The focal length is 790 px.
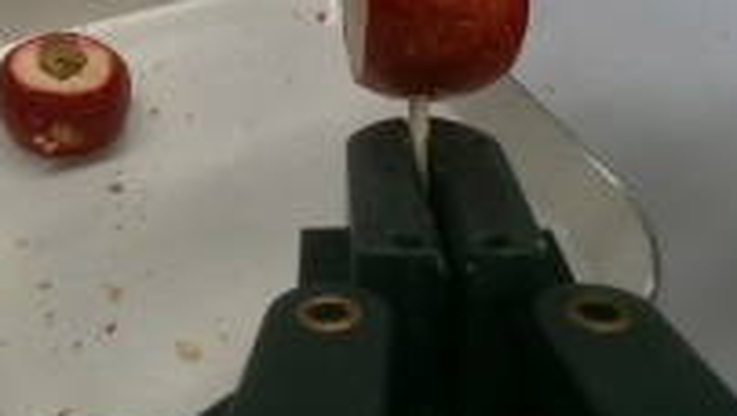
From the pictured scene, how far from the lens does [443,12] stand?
7.7cm

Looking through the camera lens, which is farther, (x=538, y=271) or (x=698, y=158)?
(x=698, y=158)

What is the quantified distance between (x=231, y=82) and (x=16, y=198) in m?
0.063

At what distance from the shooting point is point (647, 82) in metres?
0.260

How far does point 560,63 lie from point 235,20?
0.344 feet

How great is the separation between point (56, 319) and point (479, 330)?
0.350 feet

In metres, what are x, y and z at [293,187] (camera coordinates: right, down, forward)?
(-0.018, -0.005, 0.189)

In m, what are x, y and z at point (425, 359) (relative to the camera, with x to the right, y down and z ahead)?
(0.005, 0.014, 0.077)

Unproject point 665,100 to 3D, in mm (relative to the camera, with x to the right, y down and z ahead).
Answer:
(95, -35, 257)

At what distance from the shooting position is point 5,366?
14.6 centimetres

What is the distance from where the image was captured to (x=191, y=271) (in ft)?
0.552

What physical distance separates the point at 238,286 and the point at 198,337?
1.5 cm

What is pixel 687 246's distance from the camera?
21.8cm

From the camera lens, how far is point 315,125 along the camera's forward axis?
0.204m

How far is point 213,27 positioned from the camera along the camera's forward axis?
0.216 m

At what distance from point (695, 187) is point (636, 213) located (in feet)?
0.172

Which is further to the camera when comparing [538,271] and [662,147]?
[662,147]

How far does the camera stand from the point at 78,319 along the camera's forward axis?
155 millimetres

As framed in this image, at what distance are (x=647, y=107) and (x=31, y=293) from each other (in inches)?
7.42

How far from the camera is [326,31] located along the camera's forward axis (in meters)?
0.229
